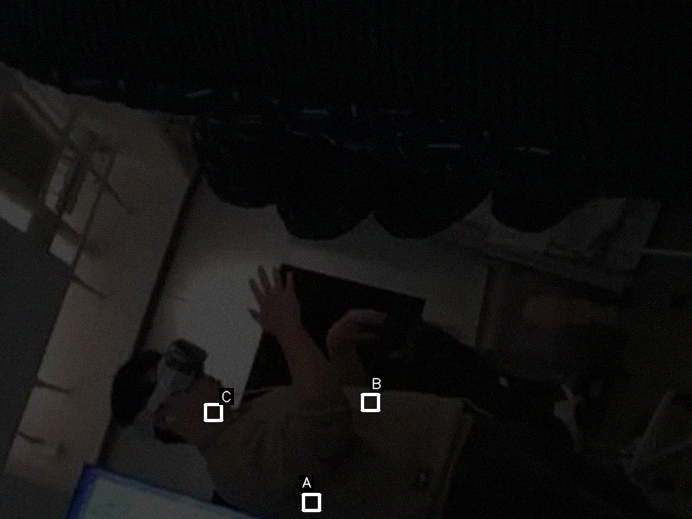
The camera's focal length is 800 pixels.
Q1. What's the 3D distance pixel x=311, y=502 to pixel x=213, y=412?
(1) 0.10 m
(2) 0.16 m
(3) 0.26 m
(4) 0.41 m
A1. 3

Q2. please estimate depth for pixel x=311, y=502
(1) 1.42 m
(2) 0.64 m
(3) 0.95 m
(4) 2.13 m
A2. 1

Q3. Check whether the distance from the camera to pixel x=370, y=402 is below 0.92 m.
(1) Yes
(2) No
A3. 2

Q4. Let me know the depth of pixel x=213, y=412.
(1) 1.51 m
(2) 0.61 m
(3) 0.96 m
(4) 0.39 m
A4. 1

